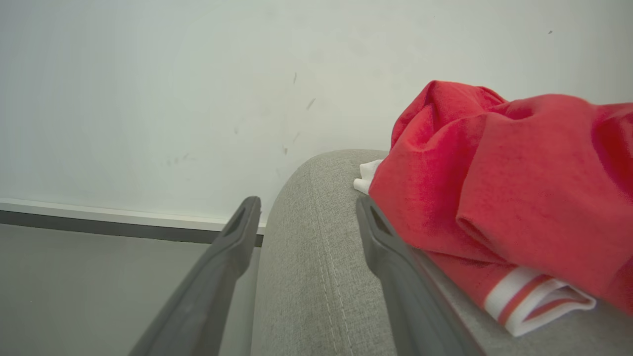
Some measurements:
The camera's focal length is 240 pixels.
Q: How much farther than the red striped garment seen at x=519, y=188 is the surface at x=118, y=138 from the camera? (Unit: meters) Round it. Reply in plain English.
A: How much farther the surface at x=118, y=138 is than the red striped garment seen at x=519, y=188 from the camera: 0.30 meters.
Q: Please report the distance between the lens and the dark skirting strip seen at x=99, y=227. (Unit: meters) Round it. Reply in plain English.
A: The distance from the camera to the dark skirting strip seen at x=99, y=227 is 0.48 meters.
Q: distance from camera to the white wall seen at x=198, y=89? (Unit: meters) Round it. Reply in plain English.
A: The camera is separated from the white wall seen at x=198, y=89 by 0.37 meters.
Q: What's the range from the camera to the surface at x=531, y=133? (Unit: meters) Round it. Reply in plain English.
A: The estimated depth of the surface at x=531, y=133 from the camera is 0.10 meters.
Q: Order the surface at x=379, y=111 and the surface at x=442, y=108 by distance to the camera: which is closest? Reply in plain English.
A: Out of the surface at x=379, y=111 and the surface at x=442, y=108, closest to the camera is the surface at x=442, y=108.
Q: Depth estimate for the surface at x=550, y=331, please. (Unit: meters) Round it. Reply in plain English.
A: The camera sees the surface at x=550, y=331 at a depth of 0.11 meters.
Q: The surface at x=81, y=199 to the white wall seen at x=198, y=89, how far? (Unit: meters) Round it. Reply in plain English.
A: The 3D distance between the surface at x=81, y=199 and the white wall seen at x=198, y=89 comes to 0.33 meters.
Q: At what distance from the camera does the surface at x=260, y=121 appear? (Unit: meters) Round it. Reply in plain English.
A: From the lens, the surface at x=260, y=121 is about 0.41 meters away.
